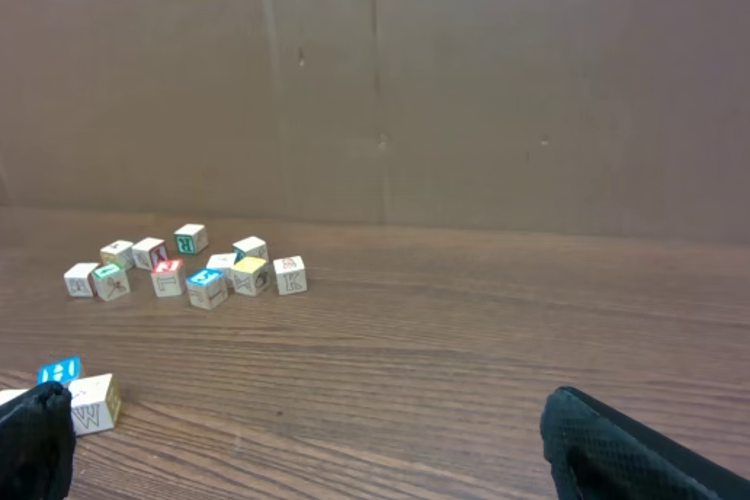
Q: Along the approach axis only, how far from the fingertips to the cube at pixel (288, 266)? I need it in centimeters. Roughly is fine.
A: 37 centimeters
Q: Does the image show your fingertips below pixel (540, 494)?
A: no
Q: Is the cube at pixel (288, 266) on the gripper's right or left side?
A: left
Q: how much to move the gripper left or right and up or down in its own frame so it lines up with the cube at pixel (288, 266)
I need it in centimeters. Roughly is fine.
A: 3 centimeters left, then 17 centimeters down
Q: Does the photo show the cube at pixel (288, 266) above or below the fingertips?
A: above
